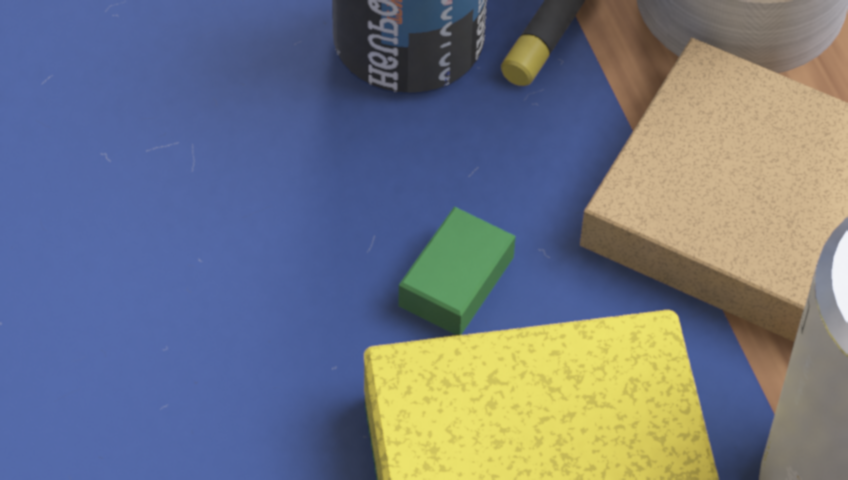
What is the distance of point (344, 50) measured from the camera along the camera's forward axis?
0.814m

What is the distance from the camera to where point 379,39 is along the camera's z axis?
794 mm

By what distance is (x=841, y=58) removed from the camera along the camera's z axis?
0.832m

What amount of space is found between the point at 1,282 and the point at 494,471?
0.600 feet

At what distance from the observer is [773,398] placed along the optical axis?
0.754 metres

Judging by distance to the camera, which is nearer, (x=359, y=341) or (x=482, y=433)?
(x=482, y=433)

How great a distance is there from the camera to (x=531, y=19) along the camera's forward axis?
0.829 metres

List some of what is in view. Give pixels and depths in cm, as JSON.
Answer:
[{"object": "box", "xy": [727, 188], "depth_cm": 77.3}]

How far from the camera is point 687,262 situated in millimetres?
761

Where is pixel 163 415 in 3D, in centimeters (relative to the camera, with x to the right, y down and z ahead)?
(-8.2, 5.5, 74.8)

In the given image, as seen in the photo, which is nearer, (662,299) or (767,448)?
(767,448)

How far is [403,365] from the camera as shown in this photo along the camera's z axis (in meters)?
0.723

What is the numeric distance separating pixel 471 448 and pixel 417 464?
0.017m

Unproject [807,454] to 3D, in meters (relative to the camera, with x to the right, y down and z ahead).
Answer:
(0.109, 0.061, 0.675)

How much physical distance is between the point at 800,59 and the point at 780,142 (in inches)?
2.11

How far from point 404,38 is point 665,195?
0.334ft

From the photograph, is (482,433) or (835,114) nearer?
(482,433)

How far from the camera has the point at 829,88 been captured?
2.704 ft
